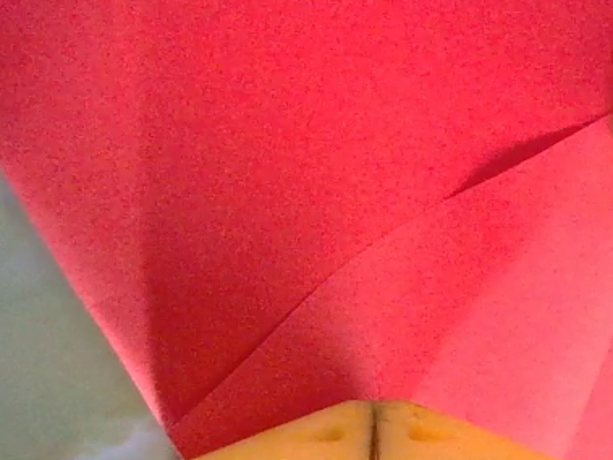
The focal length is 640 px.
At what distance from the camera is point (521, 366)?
0.338 ft

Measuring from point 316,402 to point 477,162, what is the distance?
43mm

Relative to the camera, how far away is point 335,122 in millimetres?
83

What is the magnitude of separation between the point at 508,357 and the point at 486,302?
0.01 metres

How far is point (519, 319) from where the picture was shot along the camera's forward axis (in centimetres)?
10.1

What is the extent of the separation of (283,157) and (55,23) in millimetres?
29

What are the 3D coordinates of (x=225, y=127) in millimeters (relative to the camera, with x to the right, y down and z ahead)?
(-9, -12, 75)

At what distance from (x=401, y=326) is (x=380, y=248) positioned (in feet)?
0.04

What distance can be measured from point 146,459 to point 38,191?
0.111ft

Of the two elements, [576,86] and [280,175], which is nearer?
[280,175]

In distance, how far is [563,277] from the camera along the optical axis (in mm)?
103

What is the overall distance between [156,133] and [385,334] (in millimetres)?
43

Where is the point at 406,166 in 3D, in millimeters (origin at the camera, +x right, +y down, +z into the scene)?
(14, -9, 90)

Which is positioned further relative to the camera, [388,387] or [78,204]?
[388,387]

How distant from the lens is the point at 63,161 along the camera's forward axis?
6.6 cm

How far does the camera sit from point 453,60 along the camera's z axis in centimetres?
9.1

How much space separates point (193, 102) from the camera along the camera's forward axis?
0.07 m

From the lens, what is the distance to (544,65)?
0.10 m

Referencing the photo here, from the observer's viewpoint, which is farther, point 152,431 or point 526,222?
point 526,222

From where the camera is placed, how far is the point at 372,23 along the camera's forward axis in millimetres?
83

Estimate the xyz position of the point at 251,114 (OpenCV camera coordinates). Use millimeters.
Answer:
(-6, -14, 76)
